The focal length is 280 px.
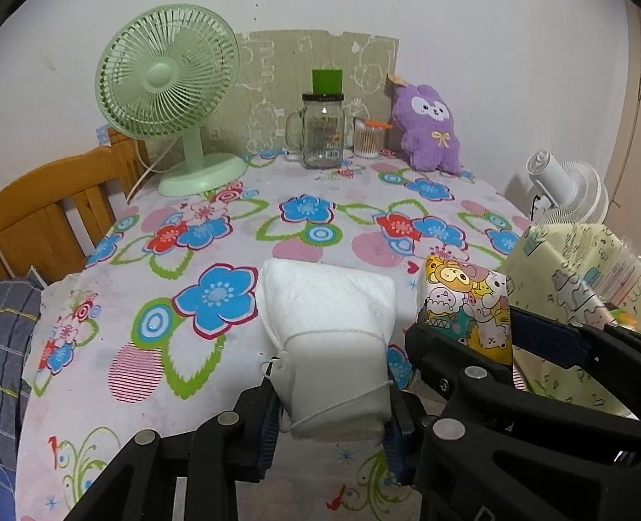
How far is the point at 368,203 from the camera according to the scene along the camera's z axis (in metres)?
0.39

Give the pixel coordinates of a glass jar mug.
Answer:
[322,129]

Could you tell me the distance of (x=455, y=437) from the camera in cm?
4.2

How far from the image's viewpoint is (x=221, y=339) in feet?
0.69

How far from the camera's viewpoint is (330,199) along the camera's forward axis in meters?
0.40

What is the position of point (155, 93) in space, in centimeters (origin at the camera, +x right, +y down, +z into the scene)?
(-21.8, -23.0, 28.1)

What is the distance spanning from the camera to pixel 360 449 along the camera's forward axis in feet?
0.47

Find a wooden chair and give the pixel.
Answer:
(44, 207)

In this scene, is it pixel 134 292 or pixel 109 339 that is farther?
pixel 134 292

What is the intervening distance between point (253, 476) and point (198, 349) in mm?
166

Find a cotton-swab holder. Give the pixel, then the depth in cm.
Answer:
[368,138], 53.3 cm

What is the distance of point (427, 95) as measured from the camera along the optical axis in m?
0.51

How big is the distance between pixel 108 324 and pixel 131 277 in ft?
0.22

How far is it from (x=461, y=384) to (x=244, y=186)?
1.441 feet

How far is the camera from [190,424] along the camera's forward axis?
153 millimetres

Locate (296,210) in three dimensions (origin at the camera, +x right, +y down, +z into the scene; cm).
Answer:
(-3.2, -6.7, 37.2)

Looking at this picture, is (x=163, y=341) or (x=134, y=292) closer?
(x=163, y=341)

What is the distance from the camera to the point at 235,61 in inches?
12.33

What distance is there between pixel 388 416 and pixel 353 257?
0.723 feet

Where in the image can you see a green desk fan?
(168, 87)

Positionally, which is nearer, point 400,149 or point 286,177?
point 286,177
